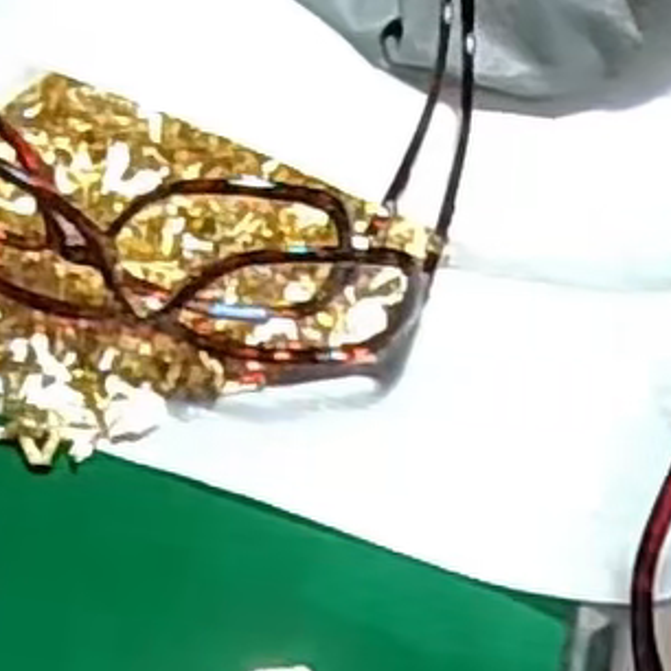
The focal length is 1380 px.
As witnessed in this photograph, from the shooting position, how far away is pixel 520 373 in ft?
1.229

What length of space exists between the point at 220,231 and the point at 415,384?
0.067 metres

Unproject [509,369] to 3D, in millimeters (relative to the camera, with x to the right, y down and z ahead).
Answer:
(47, 9, 376)

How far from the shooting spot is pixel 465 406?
0.371m

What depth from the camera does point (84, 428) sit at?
1.161 feet

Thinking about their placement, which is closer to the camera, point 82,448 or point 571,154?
point 82,448

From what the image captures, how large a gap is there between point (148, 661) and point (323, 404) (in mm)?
81

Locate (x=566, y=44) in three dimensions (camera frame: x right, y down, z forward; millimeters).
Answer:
(67, -84, 400)

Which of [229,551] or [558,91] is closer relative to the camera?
[229,551]

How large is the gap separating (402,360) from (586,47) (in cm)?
10.8

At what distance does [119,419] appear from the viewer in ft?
1.171

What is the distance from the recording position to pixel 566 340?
37.9 centimetres

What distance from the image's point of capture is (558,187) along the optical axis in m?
0.415

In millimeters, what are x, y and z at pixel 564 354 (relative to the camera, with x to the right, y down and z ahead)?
(61, 5, 377)

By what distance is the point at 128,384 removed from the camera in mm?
360

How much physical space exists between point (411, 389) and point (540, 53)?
10.8 centimetres

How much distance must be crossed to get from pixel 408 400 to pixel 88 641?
4.09 inches

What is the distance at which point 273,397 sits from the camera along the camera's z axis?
36.8 cm

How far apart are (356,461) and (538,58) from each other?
13.2 cm

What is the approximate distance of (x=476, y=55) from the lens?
40.2 centimetres

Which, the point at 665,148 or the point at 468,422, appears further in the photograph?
the point at 665,148
